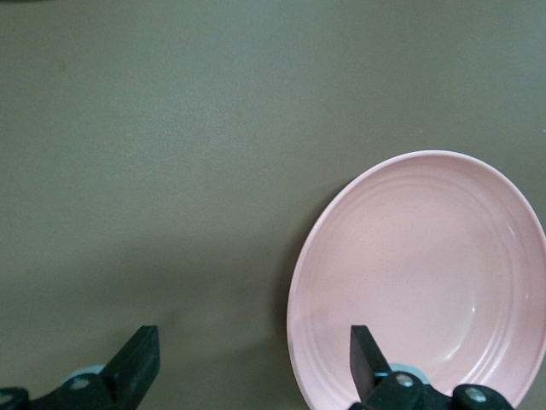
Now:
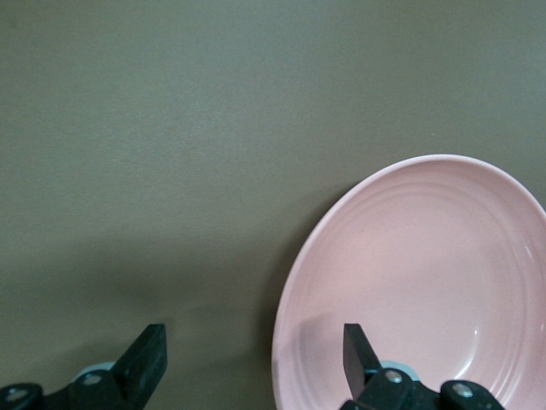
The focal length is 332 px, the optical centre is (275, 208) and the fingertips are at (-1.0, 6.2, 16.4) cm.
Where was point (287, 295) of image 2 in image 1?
[296, 282]
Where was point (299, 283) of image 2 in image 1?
[307, 268]
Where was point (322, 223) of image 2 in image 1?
[322, 216]
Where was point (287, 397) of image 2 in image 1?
[303, 369]
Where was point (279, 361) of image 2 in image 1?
[294, 335]
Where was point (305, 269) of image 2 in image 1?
[311, 256]
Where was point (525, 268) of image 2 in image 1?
[510, 246]
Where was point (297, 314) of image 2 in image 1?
[307, 296]
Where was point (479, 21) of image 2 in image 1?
[459, 24]
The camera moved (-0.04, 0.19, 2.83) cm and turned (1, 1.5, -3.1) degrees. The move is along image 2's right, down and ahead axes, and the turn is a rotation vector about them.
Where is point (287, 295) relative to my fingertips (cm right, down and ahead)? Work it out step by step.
Same point in image 1: (296, 282)
Lens distortion: small
Corrected for the turn = (296, 282) rotated by (-1, -1.5, 3.1) degrees = (283, 289)
Disparity in y = 289 - 295 = -6 px, too small to triangulate
Depth by eye ≈ 15.1 cm
Right of the camera = (x - centre x) * depth / focal length = (287 - 275) * 15.1 / 332 = 0.5 cm
Down from the camera = (y - centre y) * depth / focal length = (295 - 208) * 15.1 / 332 = 4.0 cm
From the fingertips = (right, down, depth) - fingertips = (0.5, 4.0, 15.1) - (-1.0, 6.2, 16.4) = (1.5, -2.2, -1.3) cm
If I closed now, would that point be between the fingertips? no
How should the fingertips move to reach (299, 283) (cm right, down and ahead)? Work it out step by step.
Same point in image 1: (307, 268)
Lens distortion: small
Corrected for the turn = (307, 268) rotated by (-1, -1.5, 3.1) degrees = (295, 275)
Disparity in y = 275 - 283 = -8 px, too small to triangulate
Depth by eye ≈ 16.6 cm
Right of the camera = (x - centre x) * depth / focal length = (299 - 275) * 16.6 / 332 = 1.2 cm
Down from the camera = (y - centre y) * depth / focal length = (283 - 208) * 16.6 / 332 = 3.8 cm
From the fingertips = (right, down, depth) - fingertips = (1.2, 3.8, 16.6) - (-1.0, 6.2, 16.4) = (2.2, -2.4, 0.2) cm
If I closed now, would that point be between the fingertips? no
